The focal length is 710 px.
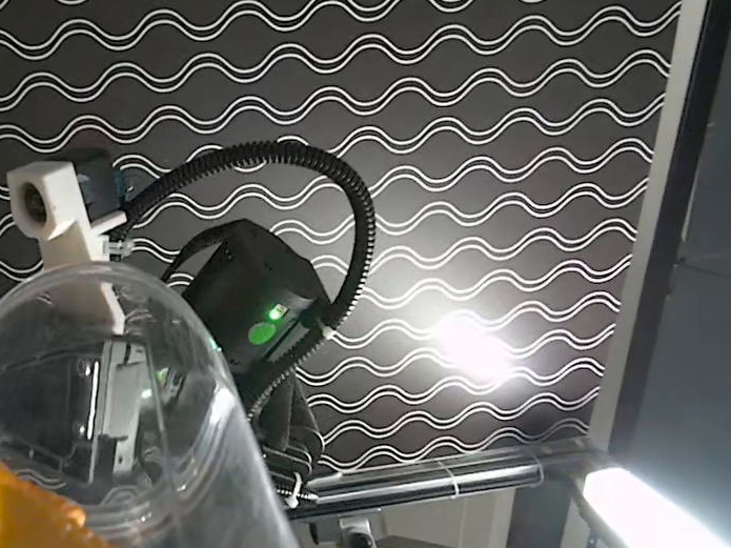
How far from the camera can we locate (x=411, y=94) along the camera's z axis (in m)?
0.778

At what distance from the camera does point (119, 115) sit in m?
0.667

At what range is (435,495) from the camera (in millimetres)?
954

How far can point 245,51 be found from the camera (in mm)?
699

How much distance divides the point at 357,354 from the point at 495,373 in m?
0.178

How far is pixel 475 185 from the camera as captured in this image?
841mm

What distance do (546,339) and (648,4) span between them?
0.342m

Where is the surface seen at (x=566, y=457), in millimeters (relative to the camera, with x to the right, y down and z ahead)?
(226, 214, 1000)

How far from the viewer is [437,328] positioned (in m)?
0.892

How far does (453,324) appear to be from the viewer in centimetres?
89.8

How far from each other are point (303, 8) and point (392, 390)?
1.398ft

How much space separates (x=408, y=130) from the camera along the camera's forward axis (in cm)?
79.0

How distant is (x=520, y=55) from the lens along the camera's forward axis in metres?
0.809

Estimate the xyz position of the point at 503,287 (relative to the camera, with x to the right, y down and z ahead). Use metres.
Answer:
(0.139, 0.016, 0.903)

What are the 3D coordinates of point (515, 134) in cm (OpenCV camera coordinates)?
(13.8, -13.3, 83.7)

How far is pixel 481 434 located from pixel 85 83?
2.074 ft
